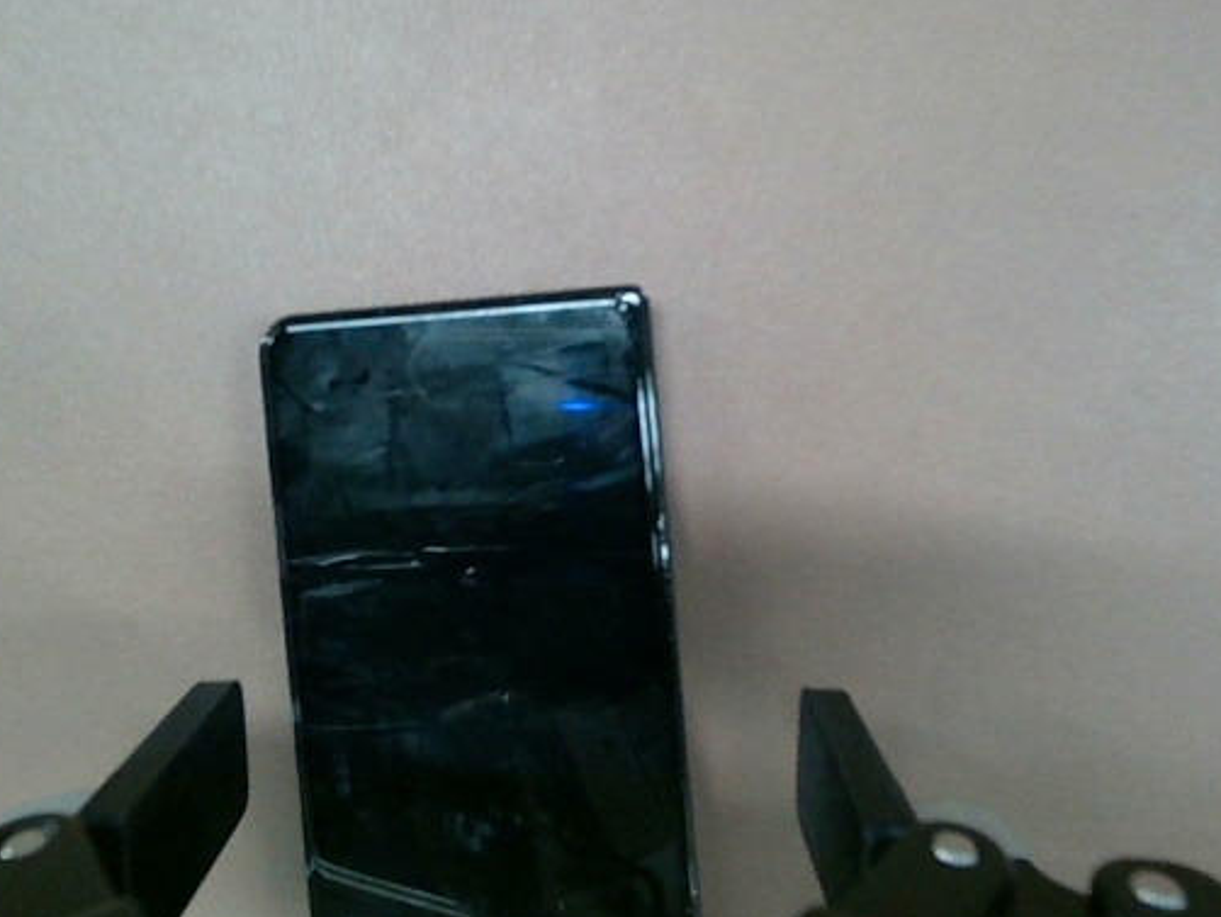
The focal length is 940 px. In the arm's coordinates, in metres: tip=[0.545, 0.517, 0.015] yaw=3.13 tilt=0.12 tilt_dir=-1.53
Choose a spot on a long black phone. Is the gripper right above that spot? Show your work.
Long black phone: pixel (475, 560)
Spot straight below the gripper: (532, 699)
Gap right in the image ≈ -0.009 m
Gap up in the image ≈ 0.026 m
Image right, in the arm's axes = (cos(yaw), sin(yaw)) = (cos(3.13), sin(3.13)) = (-1.000, 0.012)
Image up, in the arm's axes = (-sin(yaw), cos(yaw)) = (-0.012, -1.000)
Move = gap right * image right + gap up * image up = -0.009 * (-1.000, 0.012) + 0.026 * (-0.012, -1.000) = (0.009, -0.026) m
New position = tip + move = (0.545, 0.517) + (0.009, -0.026) = (0.554, 0.491) m
Distance to move = sqrt(0.009^2 + (-0.026)^2) = 0.028 m
Lined up (within 0.02 m)? 0.028 >= 0.02, so no
